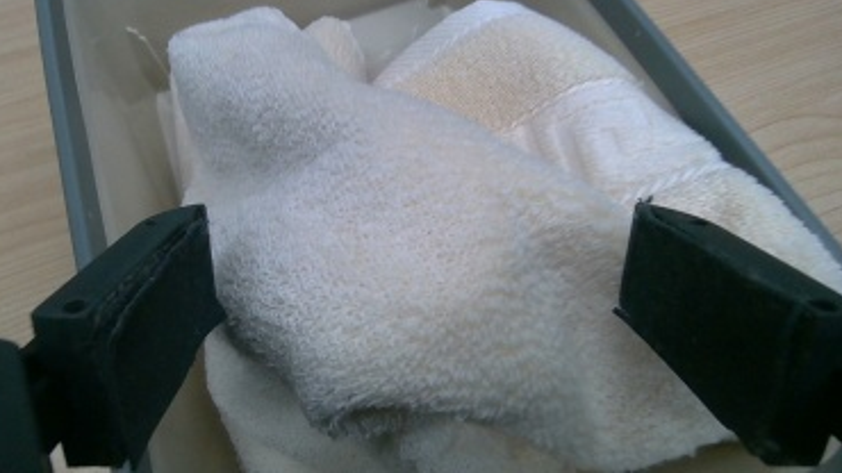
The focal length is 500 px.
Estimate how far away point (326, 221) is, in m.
0.095
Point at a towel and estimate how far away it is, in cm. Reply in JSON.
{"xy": [417, 251], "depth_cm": 8.9}
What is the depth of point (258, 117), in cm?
12.9
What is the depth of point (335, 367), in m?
0.082
